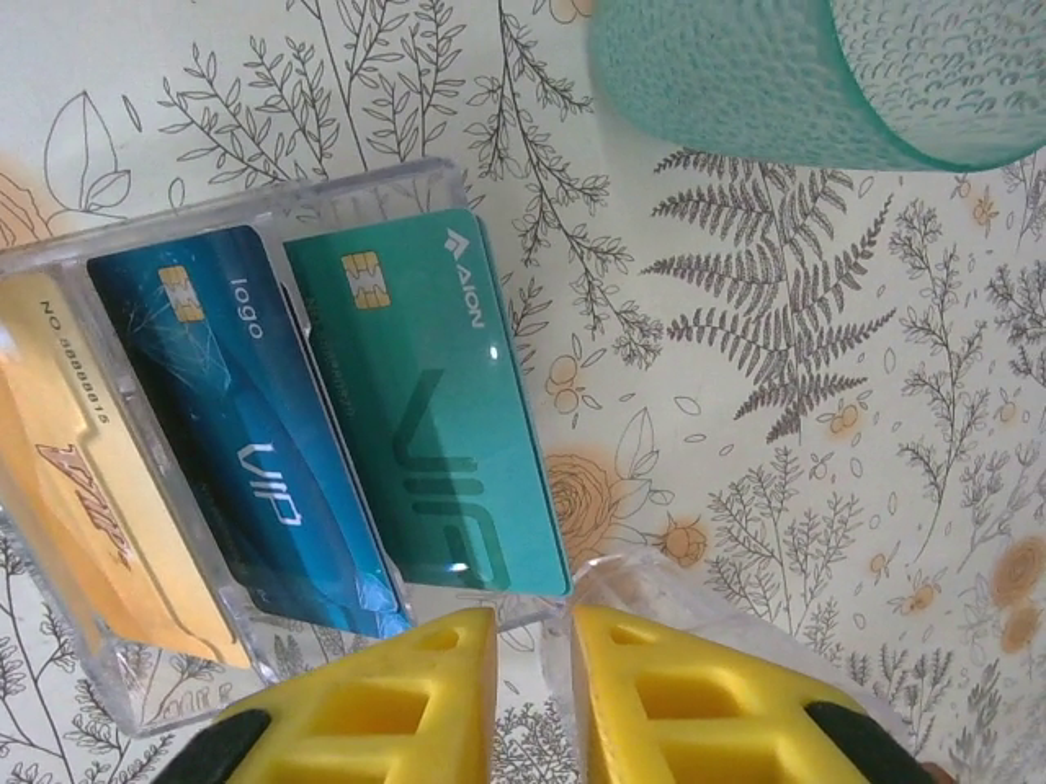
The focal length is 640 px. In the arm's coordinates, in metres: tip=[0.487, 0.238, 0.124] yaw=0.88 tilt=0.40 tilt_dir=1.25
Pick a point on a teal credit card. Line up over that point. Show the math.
Teal credit card: pixel (412, 350)
Going straight down, the gripper lands at: (443, 491)
Offset right in the picture ≈ -0.005 m
Offset up in the picture ≈ 0.032 m
Picture right, in the arm's axes = (cos(yaw), sin(yaw)) = (cos(0.88), sin(0.88)) = (0.637, 0.771)
Picture up, in the arm's axes = (-sin(yaw), cos(yaw)) = (-0.771, 0.637)
Move = offset right * picture right + offset up * picture up = -0.005 * (0.637, 0.771) + 0.032 * (-0.771, 0.637) = (-0.028, 0.017) m
Goal = tip + move = (0.487, 0.238) + (-0.028, 0.017) = (0.459, 0.255) m
Distance to move = sqrt((-0.028)^2 + 0.017^2) = 0.033 m
Lined up already (within 0.02 m)? 0.033 >= 0.02, so no
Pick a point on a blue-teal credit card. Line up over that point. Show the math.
Blue-teal credit card: pixel (198, 306)
Going straight down, the gripper lands at: (443, 491)
Offset right in the picture ≈ -0.044 m
Offset up in the picture ≈ 0.042 m
Picture right, in the arm's axes = (cos(yaw), sin(yaw)) = (cos(0.88), sin(0.88)) = (0.637, 0.771)
Picture up, in the arm's axes = (-sin(yaw), cos(yaw)) = (-0.771, 0.637)
Move = offset right * picture right + offset up * picture up = -0.044 * (0.637, 0.771) + 0.042 * (-0.771, 0.637) = (-0.060, -0.007) m
Goal = tip + move = (0.487, 0.238) + (-0.060, -0.007) = (0.427, 0.231) m
Distance to move = sqrt((-0.060)^2 + (-0.007)^2) = 0.060 m
Lined up already (within 0.02 m)? 0.060 >= 0.02, so no
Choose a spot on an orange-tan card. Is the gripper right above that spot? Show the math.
Orange-tan card: pixel (100, 521)
Going straight down, the gripper lands at: (443, 491)
Offset right in the picture ≈ -0.072 m
Offset up in the picture ≈ -0.006 m
Picture right, in the arm's axes = (cos(yaw), sin(yaw)) = (cos(0.88), sin(0.88)) = (0.637, 0.771)
Picture up, in the arm's axes = (-sin(yaw), cos(yaw)) = (-0.771, 0.637)
Move = offset right * picture right + offset up * picture up = -0.072 * (0.637, 0.771) + (-0.006) * (-0.771, 0.637) = (-0.041, -0.059) m
Goal = tip + move = (0.487, 0.238) + (-0.041, -0.059) = (0.446, 0.179) m
Distance to move = sqrt((-0.041)^2 + (-0.059)^2) = 0.072 m
Lined up (within 0.02 m)? 0.072 >= 0.02, so no
